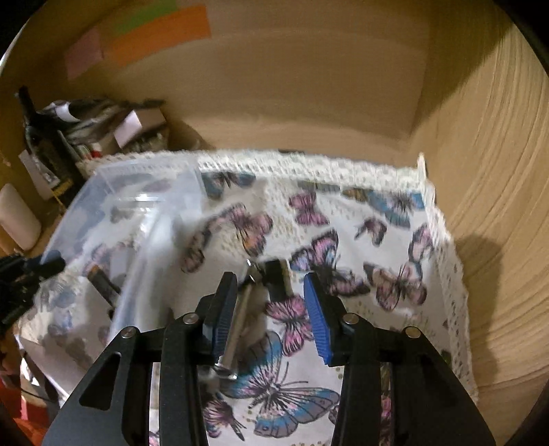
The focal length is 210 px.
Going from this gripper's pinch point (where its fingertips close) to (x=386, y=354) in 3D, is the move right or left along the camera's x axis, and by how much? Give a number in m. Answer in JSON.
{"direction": "right", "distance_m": 0.041}

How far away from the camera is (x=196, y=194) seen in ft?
0.774

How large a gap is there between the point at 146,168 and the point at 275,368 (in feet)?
0.827

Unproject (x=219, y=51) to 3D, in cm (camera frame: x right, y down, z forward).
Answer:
(-7.3, -26.0, 22.6)

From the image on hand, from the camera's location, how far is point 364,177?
10.22 inches

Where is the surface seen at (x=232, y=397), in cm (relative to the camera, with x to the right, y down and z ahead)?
(-3.0, 13.8, 12.9)

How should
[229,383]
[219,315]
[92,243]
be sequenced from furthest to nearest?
1. [92,243]
2. [229,383]
3. [219,315]

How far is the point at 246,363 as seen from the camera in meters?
0.149

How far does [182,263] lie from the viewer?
20.9 centimetres

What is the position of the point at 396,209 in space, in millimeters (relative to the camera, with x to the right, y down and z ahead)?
(162, -23, 234)

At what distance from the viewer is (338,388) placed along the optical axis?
12.8 centimetres

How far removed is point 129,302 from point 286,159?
9.74 inches

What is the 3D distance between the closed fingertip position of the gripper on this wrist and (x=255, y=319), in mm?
64

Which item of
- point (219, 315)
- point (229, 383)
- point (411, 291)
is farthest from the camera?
point (411, 291)

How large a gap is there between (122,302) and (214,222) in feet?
0.477

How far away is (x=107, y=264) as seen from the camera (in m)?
0.208

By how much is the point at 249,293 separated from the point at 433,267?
7.93 inches

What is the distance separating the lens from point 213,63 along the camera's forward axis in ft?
0.799

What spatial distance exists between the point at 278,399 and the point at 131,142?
16.24 inches

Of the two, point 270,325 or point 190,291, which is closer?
point 270,325

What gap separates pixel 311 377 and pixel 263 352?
4.6cm

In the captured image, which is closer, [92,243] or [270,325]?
[270,325]

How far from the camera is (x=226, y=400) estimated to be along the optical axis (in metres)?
0.127

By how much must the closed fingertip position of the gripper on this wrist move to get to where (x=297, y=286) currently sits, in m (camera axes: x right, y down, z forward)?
(0.025, 0.019, 0.062)

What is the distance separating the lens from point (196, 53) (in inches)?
9.02

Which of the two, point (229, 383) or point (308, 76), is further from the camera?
point (308, 76)

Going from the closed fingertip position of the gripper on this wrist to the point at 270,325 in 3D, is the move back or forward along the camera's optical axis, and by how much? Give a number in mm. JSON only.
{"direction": "forward", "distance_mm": 40}
